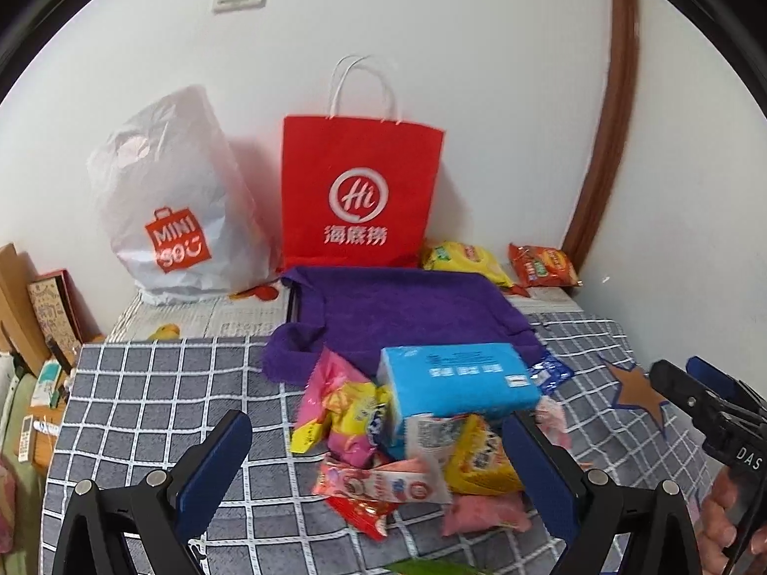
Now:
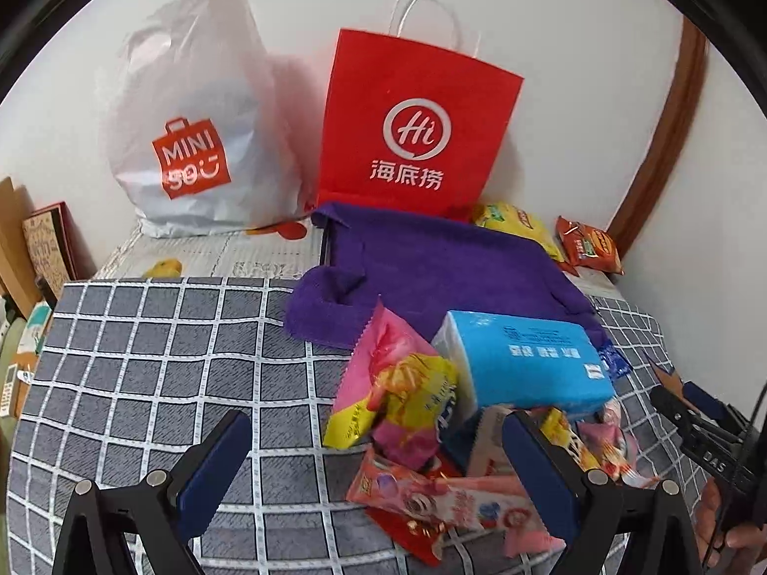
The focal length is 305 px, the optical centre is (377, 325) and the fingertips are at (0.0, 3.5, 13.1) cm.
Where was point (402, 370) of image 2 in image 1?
[337, 394]
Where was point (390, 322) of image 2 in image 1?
[334, 361]
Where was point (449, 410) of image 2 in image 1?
[377, 421]
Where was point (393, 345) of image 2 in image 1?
[335, 378]
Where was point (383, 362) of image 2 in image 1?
[328, 390]
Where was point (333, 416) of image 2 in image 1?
[295, 431]
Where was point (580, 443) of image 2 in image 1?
[499, 439]
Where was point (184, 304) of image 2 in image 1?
[185, 360]
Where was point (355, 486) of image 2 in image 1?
[317, 483]
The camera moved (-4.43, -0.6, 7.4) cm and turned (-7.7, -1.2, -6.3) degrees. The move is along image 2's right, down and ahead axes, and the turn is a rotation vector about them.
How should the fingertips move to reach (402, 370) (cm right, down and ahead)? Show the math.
Match in image 1: (337, 394)
Lens distortion: small
Corrected for the turn = (337, 394) rotated by (7.7, 1.2, 6.3) degrees = (339, 348)
Disparity in x = 339 - 402 = -63 px
Pixels from centre = 339 - 377 = -38 px
Depth = (focal length * move right - pixels from centre * move ahead) / disparity = (305 * (-4.43) - (-38) * 7.4) / (-63) = (-1351.15 - (-281.2)) / (-63) = -1069.95 / (-63) = 17.0 cm
Right of the camera = (x - centre x) * depth / focal length = (402 - 377) * 17.0 / 305 = 1.4 cm
Down from the camera = (y - centre y) * depth / focal length = (370 - 325) * 17.0 / 305 = 2.5 cm
Offset = (right, down, depth) - fingertips = (1.4, 2.5, 17.0) - (0.0, 3.5, 13.1) = (1.4, -1.0, 3.9) cm
Between the fingers? no
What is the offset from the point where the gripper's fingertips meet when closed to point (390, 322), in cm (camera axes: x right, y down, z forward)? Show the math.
Match in image 1: (334, 361)
Lens distortion: small
Corrected for the turn = (334, 361) rotated by (7.7, 1.2, 6.3) degrees = (339, 315)
Disparity in x = 339 - 390 = -51 px
Pixels from centre = 339 - 377 = -38 px
Depth = (focal length * move right - pixels from centre * move ahead) / disparity = (305 * (-4.43) - (-38) * 7.4) / (-51) = (-1351.15 - (-281.2)) / (-51) = -1069.95 / (-51) = 21.0 cm
Right of the camera = (x - centre x) * depth / focal length = (390 - 377) * 21.0 / 305 = 0.9 cm
Down from the camera = (y - centre y) * depth / focal length = (322 - 325) * 21.0 / 305 = -0.2 cm
Offset = (right, down, depth) - fingertips = (0.9, -0.2, 21.0) - (0.0, 3.5, 13.1) = (0.9, -3.7, 7.9) cm
Between the fingers? no
